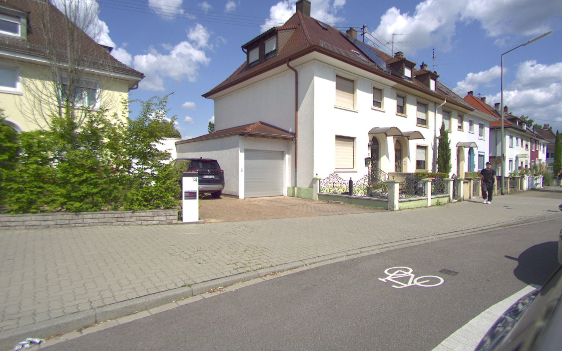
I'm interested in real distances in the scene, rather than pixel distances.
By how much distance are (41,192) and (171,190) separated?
8.56ft

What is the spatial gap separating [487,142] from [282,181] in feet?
80.8

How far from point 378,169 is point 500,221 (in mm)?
6917

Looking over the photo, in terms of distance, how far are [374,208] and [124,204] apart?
25.6 ft

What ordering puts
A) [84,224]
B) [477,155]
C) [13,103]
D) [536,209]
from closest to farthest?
1. [84,224]
2. [536,209]
3. [13,103]
4. [477,155]

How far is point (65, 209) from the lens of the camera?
6351 mm

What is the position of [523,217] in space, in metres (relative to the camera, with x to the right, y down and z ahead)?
(7.67, 1.36, 9.06)

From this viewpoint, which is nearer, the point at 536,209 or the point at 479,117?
the point at 536,209

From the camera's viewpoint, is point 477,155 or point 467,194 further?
point 477,155

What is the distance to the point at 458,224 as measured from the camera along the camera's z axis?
8.06m

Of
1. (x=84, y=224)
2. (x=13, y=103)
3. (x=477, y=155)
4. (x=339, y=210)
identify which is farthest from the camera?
(x=477, y=155)

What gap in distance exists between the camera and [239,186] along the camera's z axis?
12.5m

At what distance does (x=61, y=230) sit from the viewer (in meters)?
5.82

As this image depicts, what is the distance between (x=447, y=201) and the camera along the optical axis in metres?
12.3

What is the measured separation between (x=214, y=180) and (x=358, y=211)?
19.4ft

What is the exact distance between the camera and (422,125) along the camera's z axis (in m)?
19.3

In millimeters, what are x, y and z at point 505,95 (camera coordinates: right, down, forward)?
(13895, -4494, 17648)

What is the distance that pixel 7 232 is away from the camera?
18.8ft

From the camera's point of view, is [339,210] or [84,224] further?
[339,210]

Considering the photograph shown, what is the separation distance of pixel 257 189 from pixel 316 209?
13.5ft

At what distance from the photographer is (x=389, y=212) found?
30.7ft

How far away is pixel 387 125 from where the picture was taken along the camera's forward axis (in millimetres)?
16590

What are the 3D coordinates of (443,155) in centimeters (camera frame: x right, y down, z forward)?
(1146, -109, 2004)
